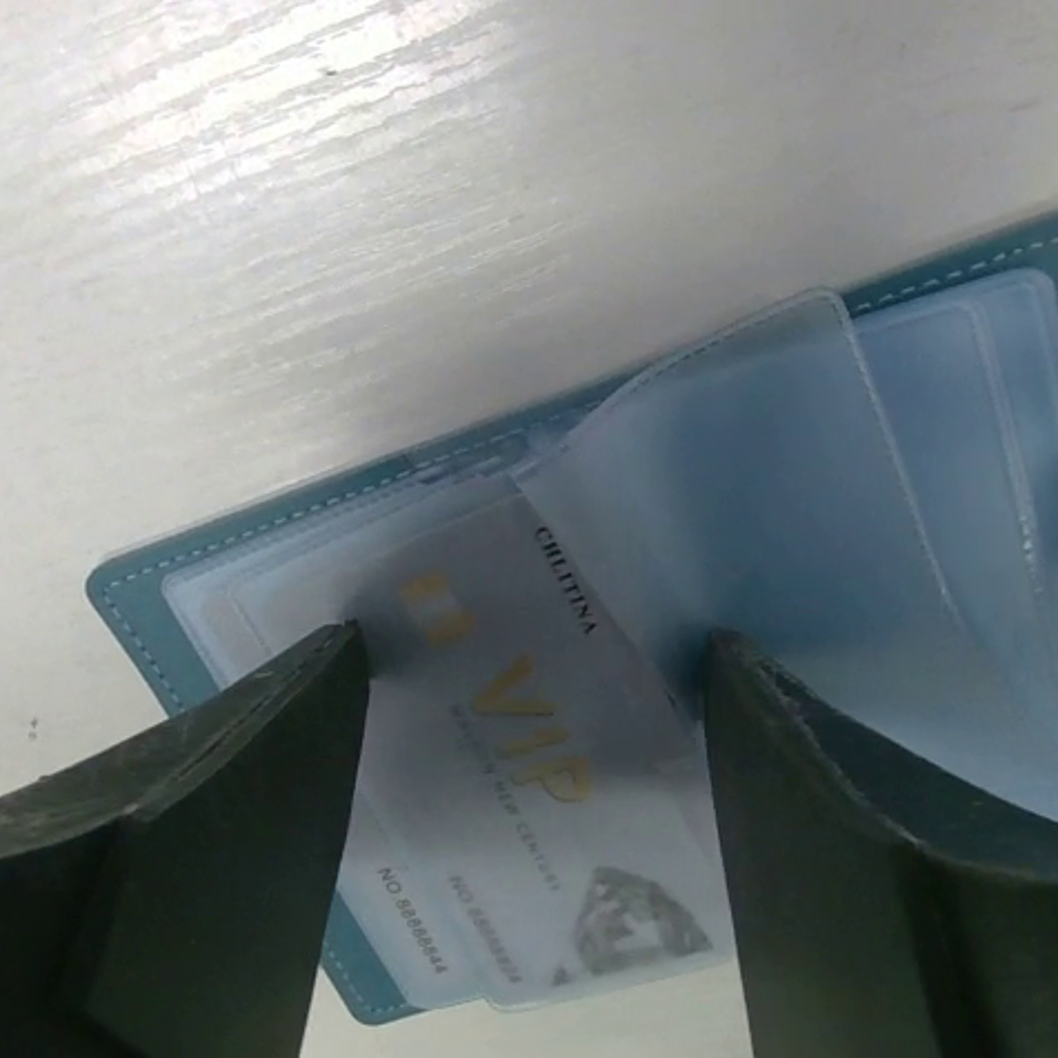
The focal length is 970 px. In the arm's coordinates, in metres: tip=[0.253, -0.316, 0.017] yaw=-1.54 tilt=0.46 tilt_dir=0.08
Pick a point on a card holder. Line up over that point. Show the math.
Card holder: pixel (856, 485)
Spot straight below the gripper: (536, 642)
Gap right in the image ≈ 0.047 m
Gap up in the image ≈ 0.026 m
Image right, in the arm's axes = (cos(yaw), sin(yaw)) = (cos(-1.54), sin(-1.54)) = (0.031, -1.000)
Image up, in the arm's axes = (-sin(yaw), cos(yaw)) = (1.000, 0.031)
Move = gap right · image right + gap up · image up = 0.047 · (0.031, -1.000) + 0.026 · (1.000, 0.031) = (0.027, -0.046) m
New position = tip + move = (0.253, -0.316) + (0.027, -0.046) = (0.280, -0.362) m
Length of the move = √(0.027² + (-0.046)²) = 0.053 m
Lined up before the move (within 0.02 m)? 0.053 ≥ 0.02, so no
